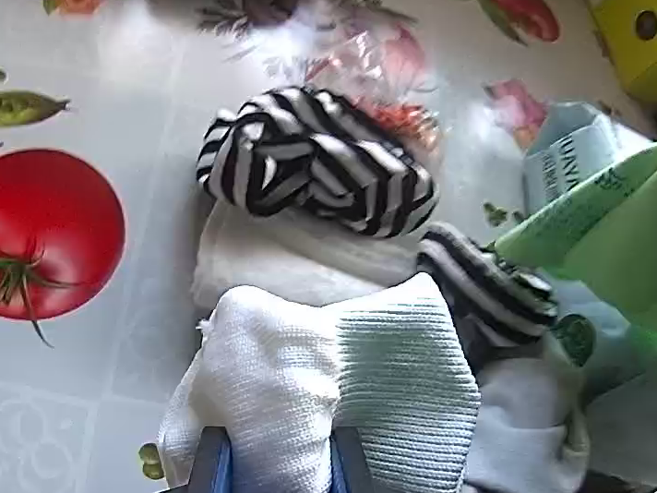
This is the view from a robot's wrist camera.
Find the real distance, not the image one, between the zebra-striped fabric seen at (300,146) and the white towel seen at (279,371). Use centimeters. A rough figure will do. ~9 cm
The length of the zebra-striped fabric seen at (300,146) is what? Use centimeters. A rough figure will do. ~8 cm
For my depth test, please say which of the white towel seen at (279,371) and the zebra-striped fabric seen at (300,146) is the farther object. the zebra-striped fabric
